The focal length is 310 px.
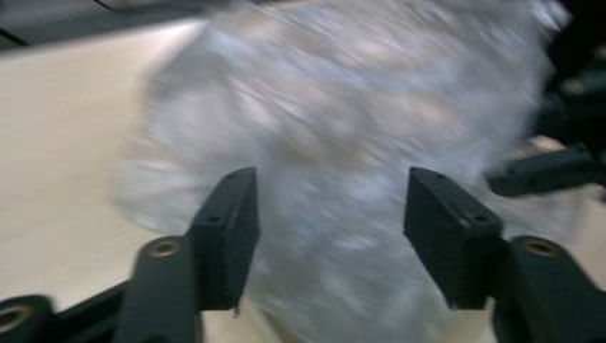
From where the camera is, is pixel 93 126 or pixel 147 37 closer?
pixel 93 126

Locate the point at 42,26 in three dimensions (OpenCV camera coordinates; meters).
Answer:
(-1.028, -0.573, 1.214)

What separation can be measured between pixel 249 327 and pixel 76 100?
29.3 cm

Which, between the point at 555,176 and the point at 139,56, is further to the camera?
the point at 139,56

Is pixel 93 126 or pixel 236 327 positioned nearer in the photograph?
pixel 236 327

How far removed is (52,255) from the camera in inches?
9.89

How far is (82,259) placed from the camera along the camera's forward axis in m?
0.254

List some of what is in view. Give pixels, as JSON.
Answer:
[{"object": "blurred bag", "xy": [343, 107]}]

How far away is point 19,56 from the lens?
1.114 feet

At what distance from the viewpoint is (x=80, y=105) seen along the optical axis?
32.6cm

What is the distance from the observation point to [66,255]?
25.3cm

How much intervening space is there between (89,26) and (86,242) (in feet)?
4.589

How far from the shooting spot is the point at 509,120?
0.547 ft

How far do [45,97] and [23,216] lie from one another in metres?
0.134

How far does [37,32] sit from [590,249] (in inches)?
67.85

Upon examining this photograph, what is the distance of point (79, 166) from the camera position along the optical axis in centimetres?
29.2

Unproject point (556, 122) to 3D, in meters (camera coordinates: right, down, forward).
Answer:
(0.131, -0.026, 0.159)

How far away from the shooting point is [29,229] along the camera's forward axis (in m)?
0.257
